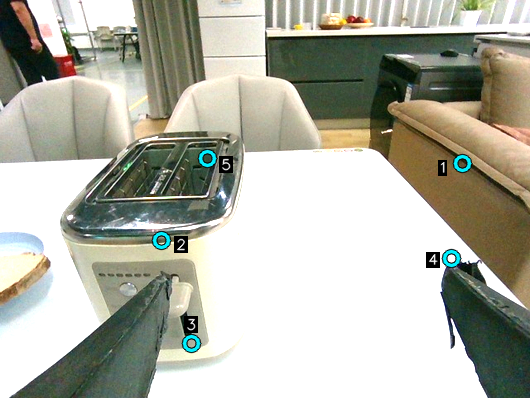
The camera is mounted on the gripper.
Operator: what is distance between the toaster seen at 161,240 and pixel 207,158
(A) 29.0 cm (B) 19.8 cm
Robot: (B)
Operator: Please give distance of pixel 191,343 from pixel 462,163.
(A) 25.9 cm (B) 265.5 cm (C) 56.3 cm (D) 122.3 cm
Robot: (D)
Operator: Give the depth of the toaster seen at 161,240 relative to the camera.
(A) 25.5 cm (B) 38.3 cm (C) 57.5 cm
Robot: (A)
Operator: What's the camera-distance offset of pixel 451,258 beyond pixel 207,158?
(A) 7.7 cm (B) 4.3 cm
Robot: (A)
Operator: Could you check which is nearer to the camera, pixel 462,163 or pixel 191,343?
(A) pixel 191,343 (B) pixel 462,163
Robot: (A)
